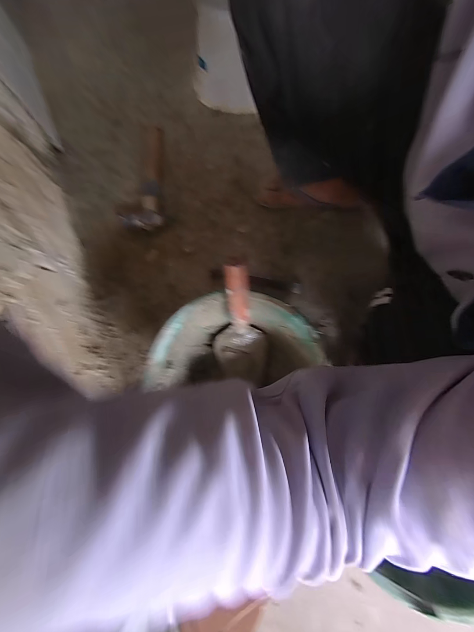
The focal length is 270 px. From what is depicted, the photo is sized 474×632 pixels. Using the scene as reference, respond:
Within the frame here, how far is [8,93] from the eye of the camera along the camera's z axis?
0.539m

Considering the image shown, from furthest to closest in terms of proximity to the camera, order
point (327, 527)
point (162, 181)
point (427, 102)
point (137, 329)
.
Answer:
point (162, 181)
point (137, 329)
point (427, 102)
point (327, 527)

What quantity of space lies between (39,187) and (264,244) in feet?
1.542

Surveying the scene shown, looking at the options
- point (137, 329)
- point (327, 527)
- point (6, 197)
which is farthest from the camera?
point (137, 329)

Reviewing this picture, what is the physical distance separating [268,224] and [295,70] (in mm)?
346

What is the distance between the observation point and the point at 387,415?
13.5cm

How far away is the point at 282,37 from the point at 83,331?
1.582ft

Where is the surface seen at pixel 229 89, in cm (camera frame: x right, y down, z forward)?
(-2.0, -58.2, 68.2)

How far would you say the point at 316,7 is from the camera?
0.248 m

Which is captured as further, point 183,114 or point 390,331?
point 183,114

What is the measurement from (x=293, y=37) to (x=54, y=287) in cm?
46.0

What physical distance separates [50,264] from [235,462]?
47.9cm

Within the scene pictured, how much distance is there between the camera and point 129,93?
71.6 cm

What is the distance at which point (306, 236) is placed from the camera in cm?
63.2

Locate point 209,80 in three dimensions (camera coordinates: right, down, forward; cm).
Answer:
(-6.9, -59.7, 67.4)

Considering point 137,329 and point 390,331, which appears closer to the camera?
point 390,331

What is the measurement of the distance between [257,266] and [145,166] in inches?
15.17

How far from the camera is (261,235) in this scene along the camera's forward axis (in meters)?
0.631

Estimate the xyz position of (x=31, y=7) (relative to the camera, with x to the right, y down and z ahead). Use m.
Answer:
(-0.622, -0.932, 0.805)

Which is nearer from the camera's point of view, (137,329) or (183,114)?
(137,329)

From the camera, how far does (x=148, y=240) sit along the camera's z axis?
0.625 metres

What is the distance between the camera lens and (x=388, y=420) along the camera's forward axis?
0.432 ft

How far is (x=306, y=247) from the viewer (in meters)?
0.628
